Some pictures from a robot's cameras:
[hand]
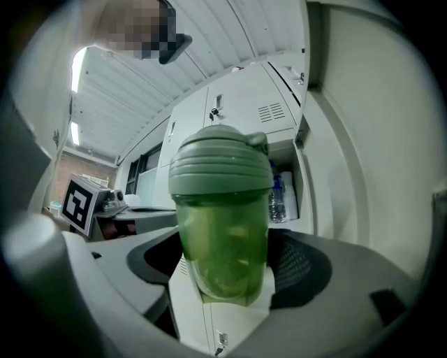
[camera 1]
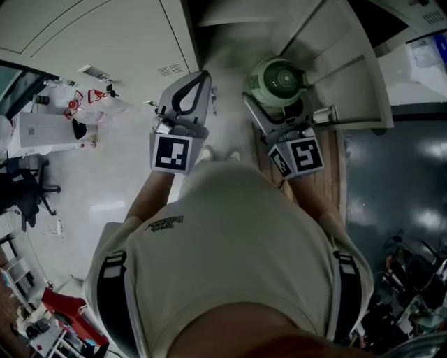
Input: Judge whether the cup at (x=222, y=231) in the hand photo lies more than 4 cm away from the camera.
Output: Yes.
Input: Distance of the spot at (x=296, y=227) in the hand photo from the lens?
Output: 24.6 cm.
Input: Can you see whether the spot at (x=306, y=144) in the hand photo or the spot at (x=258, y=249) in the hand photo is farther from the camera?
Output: The spot at (x=306, y=144) in the hand photo.
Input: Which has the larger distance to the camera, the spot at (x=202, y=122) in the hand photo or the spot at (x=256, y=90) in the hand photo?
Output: The spot at (x=202, y=122) in the hand photo.
